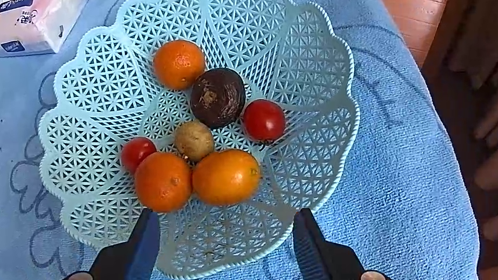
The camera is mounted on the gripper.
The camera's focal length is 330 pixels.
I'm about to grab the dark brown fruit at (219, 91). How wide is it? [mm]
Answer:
40 mm
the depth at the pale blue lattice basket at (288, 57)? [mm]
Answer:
231 mm
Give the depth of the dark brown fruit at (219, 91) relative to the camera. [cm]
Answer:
22.2 cm
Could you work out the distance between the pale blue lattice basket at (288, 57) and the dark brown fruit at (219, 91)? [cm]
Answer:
5.6 cm
